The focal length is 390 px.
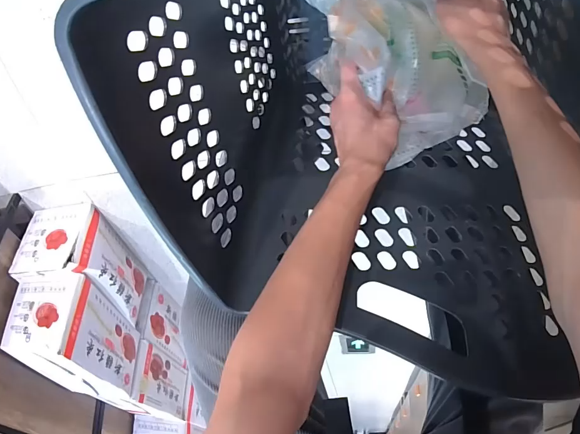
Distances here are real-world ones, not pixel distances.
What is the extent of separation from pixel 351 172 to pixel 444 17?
0.198 metres

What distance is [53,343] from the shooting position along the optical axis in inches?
34.50

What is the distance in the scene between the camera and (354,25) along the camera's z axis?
0.385 metres

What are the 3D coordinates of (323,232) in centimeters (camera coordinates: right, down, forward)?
(3.1, 1.4, 35.3)

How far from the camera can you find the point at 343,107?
0.412 m

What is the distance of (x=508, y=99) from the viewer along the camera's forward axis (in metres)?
0.285

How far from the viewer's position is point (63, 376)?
122.2 cm

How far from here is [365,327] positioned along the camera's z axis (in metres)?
0.401

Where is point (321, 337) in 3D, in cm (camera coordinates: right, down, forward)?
(2.6, 10.4, 32.0)

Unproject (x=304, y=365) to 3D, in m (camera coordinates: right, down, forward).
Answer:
(0.010, 0.120, 0.297)

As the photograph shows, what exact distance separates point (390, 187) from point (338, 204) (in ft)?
0.536

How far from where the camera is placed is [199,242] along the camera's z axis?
369 millimetres

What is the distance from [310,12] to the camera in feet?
1.851

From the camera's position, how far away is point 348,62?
15.97 inches

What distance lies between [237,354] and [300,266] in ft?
0.311
